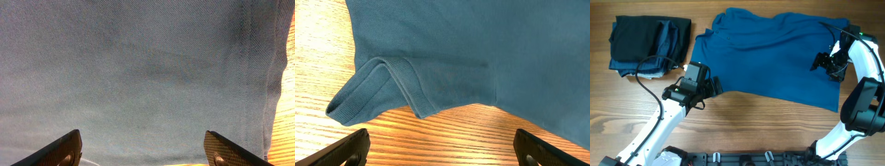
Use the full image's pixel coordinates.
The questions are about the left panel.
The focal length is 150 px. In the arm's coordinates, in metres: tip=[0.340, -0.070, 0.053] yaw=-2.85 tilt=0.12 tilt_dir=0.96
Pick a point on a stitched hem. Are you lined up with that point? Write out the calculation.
Stitched hem: at (272, 69)
Spot straight below the gripper: (152, 86)
Gap right in the picture ≈ 0.102 m
Gap up in the picture ≈ 0.025 m
Picture right, in the arm's axes = (cos(yaw), sin(yaw)) = (cos(-2.85), sin(-2.85)) = (-0.958, -0.287)
Picture up, in the arm's axes = (-sin(yaw), cos(yaw)) = (0.287, -0.958)
Move = gap right × picture right + gap up × picture up = 0.102 × (-0.958, -0.287) + 0.025 × (0.287, -0.958) = (-0.091, -0.053) m
Goal = tip + move = (0.340, -0.070) + (-0.091, -0.053) = (0.249, -0.123) m
Length of the move = √((-0.091)² + (-0.053)²) = 0.105 m
Lined up (within 0.02 m)? 0.105 ≥ 0.02, so no
